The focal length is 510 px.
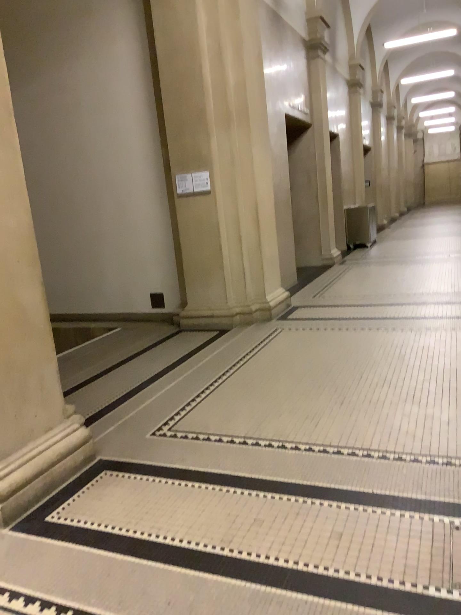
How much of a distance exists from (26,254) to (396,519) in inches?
87.8

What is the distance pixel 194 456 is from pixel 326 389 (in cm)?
124

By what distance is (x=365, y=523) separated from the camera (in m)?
2.22

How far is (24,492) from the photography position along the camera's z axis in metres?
2.57

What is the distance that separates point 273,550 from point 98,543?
30.7 inches

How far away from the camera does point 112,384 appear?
4.35 metres

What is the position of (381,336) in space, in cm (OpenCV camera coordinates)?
(147, 34, 495)

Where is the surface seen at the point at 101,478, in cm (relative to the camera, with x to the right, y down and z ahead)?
(-72, 99, 286)

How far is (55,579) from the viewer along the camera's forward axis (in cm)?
205

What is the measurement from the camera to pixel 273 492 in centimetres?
253

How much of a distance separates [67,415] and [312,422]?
150 cm

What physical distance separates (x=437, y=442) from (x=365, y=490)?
2.01 ft

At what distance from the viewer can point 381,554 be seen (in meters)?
2.01

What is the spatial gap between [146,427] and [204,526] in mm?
1232

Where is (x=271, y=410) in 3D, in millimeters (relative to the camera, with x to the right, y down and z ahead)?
(285, 749, 3479)

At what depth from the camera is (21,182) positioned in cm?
273

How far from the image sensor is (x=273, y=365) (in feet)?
14.5

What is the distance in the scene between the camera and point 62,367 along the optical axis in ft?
15.9
